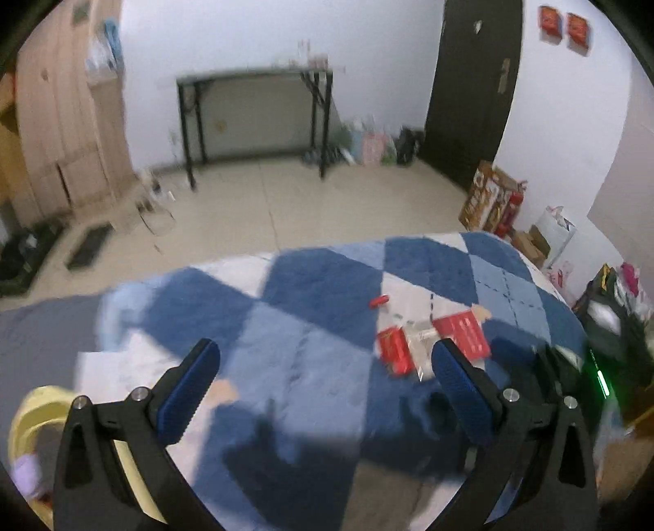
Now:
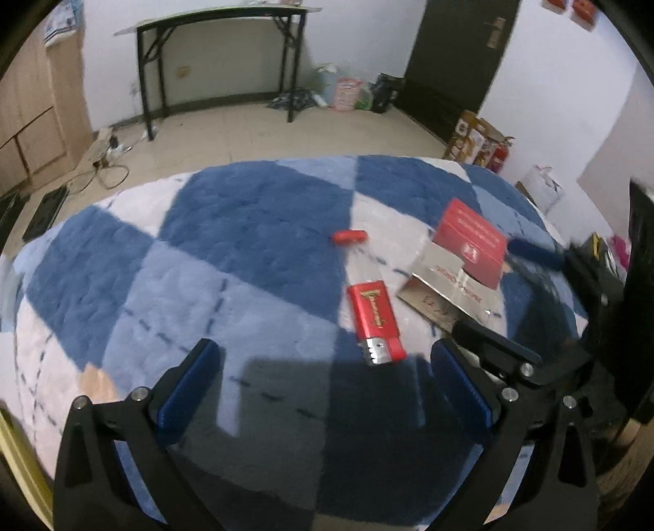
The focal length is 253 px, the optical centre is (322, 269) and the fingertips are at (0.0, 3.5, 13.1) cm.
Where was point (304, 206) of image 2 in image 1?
[352, 282]
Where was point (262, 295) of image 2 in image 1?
[331, 336]
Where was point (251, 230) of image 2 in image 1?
[321, 298]
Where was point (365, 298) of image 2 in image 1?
[389, 338]
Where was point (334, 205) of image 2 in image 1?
[370, 281]
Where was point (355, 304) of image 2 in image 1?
[383, 342]
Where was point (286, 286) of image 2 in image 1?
[344, 331]
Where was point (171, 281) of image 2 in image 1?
[272, 326]
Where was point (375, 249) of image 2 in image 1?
[396, 309]
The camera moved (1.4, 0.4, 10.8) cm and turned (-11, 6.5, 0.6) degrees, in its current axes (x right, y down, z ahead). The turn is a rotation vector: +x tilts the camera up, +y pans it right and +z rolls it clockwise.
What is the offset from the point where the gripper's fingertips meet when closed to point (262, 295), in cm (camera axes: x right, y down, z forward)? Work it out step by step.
In image 1: (331, 336)
Lens distortion: small
Corrected for the turn = (331, 336) rotated by (11, -6.5, -0.6) degrees = (303, 286)
Disparity in x = 303 - 262 = 41 px
Pixels from centre = 303 - 322 = -19 px
Depth = (focal length * move right - pixels from centre * move ahead) / disparity = (253 * 1.4 - (-19) * 10.8) / 41 = (354.2 - (-205.2)) / 41 = 559.4 / 41 = 13.6 cm
Right of the camera = (x - centre x) * depth / focal length = (262 - 322) * 13.6 / 253 = -3.2 cm
Down from the camera = (y - centre y) * depth / focal length = (295 - 269) * 13.6 / 253 = 1.4 cm
Offset = (right, down, depth) - fingertips = (-3.2, 1.4, 13.6) - (0.0, 3.5, 13.1) = (-3.2, -2.1, 0.5) cm
Between the fingers? maybe
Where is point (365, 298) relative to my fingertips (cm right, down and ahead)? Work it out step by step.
In image 1: (389, 338)
Lens distortion: too large to triangulate
Depth ~ 13.6 cm
Right of the camera = (x - centre x) * depth / focal length = (365 - 322) * 13.6 / 253 = 2.3 cm
Down from the camera = (y - centre y) * depth / focal length = (298 - 269) * 13.6 / 253 = 1.6 cm
Offset = (right, down, depth) - fingertips = (2.3, 1.6, 13.6) - (0.0, 3.5, 13.1) = (2.3, -1.9, 0.5) cm
Between the fingers? maybe
